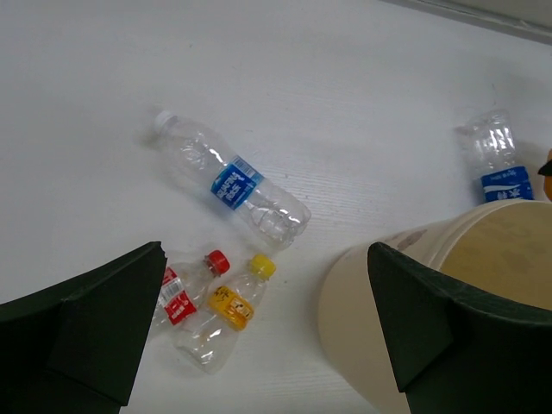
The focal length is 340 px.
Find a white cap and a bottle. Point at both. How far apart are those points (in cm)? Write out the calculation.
White cap: pixel (166, 116), depth: about 41.0 cm
Bottle: pixel (198, 154), depth: about 44.1 cm
Gap across the image: about 5.4 cm
Depth gap = 44.1 - 41.0 = 3.1 cm
Straight-line distance = sqrt(gap across the image^2 + depth gap^2) = sqrt(5.4^2 + 3.1^2) = 6.2 cm
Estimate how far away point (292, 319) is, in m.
0.447
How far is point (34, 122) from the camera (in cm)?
41.3
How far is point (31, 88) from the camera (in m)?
0.419
